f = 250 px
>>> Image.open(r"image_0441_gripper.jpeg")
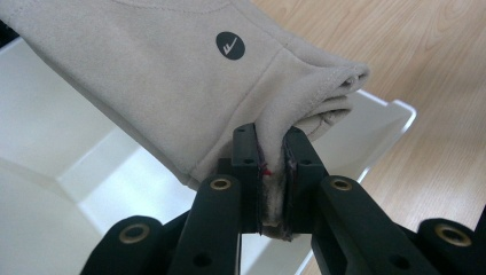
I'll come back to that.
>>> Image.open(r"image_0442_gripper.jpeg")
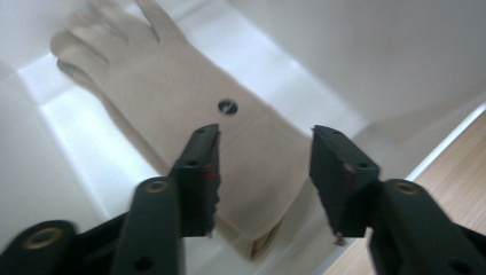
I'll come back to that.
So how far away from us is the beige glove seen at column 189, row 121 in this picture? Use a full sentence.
The range from the camera to the beige glove seen at column 189, row 121 is 17.6 cm.
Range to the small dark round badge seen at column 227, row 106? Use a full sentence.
The estimated depth of the small dark round badge seen at column 227, row 106 from the camera is 18.7 cm.
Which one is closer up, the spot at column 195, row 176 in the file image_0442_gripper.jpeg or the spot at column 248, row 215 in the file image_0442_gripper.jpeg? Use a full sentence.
Between the spot at column 195, row 176 in the file image_0442_gripper.jpeg and the spot at column 248, row 215 in the file image_0442_gripper.jpeg, the one that comes first in depth is the spot at column 195, row 176 in the file image_0442_gripper.jpeg.
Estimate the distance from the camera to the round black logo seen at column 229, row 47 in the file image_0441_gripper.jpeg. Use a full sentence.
The range from the camera to the round black logo seen at column 229, row 47 in the file image_0441_gripper.jpeg is 14.9 cm.
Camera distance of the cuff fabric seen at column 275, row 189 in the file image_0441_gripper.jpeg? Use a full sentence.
The cuff fabric seen at column 275, row 189 in the file image_0441_gripper.jpeg lies at roughly 9.0 cm from the camera.
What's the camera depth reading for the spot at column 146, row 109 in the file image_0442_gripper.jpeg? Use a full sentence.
The camera sees the spot at column 146, row 109 in the file image_0442_gripper.jpeg at a depth of 17.7 cm.
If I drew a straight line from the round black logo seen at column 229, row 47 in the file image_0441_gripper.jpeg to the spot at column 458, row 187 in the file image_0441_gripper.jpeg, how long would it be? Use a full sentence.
The estimated distance from the spot at column 458, row 187 in the file image_0441_gripper.jpeg to the round black logo seen at column 229, row 47 in the file image_0441_gripper.jpeg is 27.5 cm.
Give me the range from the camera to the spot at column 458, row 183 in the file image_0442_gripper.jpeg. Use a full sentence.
Looking through the camera, the spot at column 458, row 183 in the file image_0442_gripper.jpeg is about 17.9 cm away.
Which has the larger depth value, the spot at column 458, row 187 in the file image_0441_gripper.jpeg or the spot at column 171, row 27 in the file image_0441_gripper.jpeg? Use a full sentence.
For the spot at column 458, row 187 in the file image_0441_gripper.jpeg versus the spot at column 171, row 27 in the file image_0441_gripper.jpeg, the deeper object is the spot at column 458, row 187 in the file image_0441_gripper.jpeg.
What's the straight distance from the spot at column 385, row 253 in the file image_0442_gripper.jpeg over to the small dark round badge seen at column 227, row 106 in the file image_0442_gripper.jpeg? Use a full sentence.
The straight-line distance between the spot at column 385, row 253 in the file image_0442_gripper.jpeg and the small dark round badge seen at column 227, row 106 in the file image_0442_gripper.jpeg is 14.3 cm.
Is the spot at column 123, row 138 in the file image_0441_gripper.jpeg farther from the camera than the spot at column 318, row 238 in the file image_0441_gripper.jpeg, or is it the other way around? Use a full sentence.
Seen from the camera, of the spot at column 123, row 138 in the file image_0441_gripper.jpeg and the spot at column 318, row 238 in the file image_0441_gripper.jpeg the further one is the spot at column 123, row 138 in the file image_0441_gripper.jpeg.
